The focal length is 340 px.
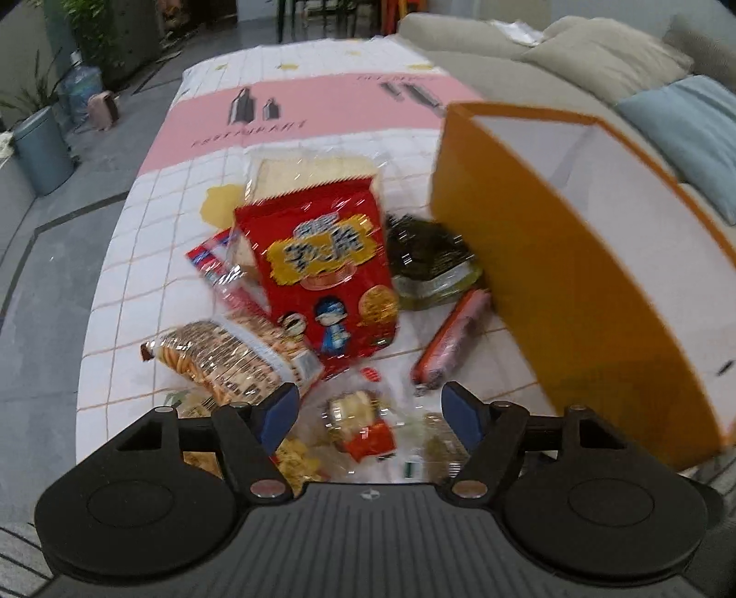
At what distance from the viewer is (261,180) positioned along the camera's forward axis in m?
0.255

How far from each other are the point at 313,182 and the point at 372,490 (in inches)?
9.47

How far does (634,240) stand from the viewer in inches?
11.21

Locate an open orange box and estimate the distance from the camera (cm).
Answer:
(552,285), 18.6 cm

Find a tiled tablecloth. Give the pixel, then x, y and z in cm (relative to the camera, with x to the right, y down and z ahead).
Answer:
(152, 258), at (-20.3, -4.8, 27.1)

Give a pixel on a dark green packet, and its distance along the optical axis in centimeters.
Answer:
(428,262), 26.7 centimeters

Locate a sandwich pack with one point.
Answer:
(313, 170)

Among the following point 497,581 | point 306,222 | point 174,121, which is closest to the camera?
point 497,581

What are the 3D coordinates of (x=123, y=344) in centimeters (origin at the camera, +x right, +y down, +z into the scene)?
(-19.5, 2.8, 22.0)

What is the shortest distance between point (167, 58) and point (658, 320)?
419.5 cm

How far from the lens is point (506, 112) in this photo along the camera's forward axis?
24.6 cm

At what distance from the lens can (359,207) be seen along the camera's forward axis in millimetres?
201

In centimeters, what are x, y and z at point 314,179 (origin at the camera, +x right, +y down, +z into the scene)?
(-4.4, -10.3, 25.7)

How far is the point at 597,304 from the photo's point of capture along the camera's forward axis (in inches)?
6.06

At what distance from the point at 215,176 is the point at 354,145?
0.559 feet

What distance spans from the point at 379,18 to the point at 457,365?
134.56 inches

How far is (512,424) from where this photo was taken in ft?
0.275

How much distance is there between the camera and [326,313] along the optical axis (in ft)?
0.687

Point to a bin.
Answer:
(39, 147)

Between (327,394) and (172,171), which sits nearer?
(327,394)

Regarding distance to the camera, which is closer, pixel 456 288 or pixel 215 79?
pixel 456 288

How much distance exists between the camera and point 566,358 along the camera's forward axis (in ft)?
0.620

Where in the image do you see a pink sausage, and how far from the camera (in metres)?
(453, 341), 0.219 metres
